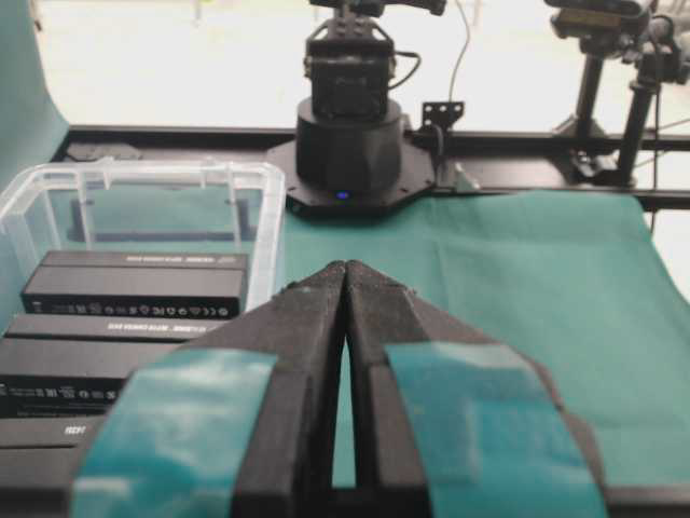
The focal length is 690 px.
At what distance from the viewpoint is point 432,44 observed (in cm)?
297.2

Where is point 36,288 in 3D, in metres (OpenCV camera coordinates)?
(-0.195, 0.023, 0.448)

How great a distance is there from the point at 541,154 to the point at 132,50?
8.930ft

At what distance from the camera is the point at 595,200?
2.577 feet

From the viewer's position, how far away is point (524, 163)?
901mm

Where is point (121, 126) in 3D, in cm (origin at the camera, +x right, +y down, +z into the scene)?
(-29.3, -17.5, 94.5)

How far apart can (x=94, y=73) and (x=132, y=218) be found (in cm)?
265.2

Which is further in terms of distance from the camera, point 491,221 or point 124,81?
point 124,81

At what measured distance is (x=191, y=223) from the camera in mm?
530

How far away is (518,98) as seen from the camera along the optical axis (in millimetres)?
2591

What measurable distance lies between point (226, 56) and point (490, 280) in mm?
3153

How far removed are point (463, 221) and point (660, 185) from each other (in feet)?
0.928

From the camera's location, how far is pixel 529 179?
2.820 ft

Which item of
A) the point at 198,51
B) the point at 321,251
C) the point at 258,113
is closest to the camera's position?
the point at 321,251

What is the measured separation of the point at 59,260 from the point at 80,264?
0.015 metres

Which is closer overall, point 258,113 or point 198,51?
point 258,113

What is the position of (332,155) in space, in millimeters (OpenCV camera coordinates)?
(-2, -109, 766)

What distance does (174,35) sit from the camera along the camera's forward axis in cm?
341.6

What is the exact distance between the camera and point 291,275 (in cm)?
67.2

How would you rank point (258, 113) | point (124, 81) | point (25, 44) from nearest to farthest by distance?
point (25, 44) → point (258, 113) → point (124, 81)

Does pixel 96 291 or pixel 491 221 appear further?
pixel 491 221

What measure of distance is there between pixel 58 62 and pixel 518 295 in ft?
10.851

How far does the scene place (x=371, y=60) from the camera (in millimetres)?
751
